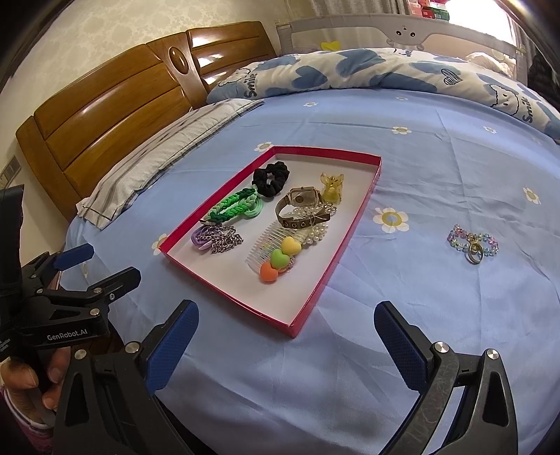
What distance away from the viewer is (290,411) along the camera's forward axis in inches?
5.05

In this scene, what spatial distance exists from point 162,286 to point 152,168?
42.9cm

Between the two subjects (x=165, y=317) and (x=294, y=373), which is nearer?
(x=294, y=373)

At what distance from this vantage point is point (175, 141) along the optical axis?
55.6cm

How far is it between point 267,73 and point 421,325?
1.03m

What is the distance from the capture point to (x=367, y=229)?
0.778 ft

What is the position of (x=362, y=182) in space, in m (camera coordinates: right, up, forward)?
(0.115, 0.087, 0.298)

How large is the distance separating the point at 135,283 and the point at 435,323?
0.26 m

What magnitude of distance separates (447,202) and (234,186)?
0.33 meters

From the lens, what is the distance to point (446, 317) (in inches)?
5.69

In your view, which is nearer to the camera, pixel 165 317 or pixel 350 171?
pixel 165 317

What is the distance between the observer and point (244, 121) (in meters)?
0.63

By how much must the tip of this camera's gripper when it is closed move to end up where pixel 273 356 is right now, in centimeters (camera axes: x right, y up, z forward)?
(-1.1, -6.1, 3.4)

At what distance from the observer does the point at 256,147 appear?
465 mm

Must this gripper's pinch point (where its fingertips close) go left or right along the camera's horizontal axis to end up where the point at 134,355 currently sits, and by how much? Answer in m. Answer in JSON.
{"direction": "left", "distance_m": 0.059}

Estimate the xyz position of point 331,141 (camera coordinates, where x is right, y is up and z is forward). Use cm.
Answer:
(9.6, 20.5, 40.5)

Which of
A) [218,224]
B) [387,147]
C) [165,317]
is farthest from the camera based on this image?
[387,147]

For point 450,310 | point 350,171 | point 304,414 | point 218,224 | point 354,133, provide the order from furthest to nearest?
point 354,133, point 350,171, point 218,224, point 450,310, point 304,414

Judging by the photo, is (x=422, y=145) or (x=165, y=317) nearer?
(x=165, y=317)

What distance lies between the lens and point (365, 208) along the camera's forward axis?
0.858 feet

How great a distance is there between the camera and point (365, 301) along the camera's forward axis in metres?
0.18

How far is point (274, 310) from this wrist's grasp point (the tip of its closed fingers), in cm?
7.2

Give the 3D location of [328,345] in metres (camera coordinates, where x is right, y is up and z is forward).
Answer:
(0.036, -0.086, 0.160)

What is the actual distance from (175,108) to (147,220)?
0.81 m

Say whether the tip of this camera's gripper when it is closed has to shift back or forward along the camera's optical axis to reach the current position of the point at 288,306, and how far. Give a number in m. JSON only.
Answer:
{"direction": "forward", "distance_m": 0.066}

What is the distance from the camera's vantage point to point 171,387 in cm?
15.3

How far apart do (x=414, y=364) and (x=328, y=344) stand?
0.10 metres
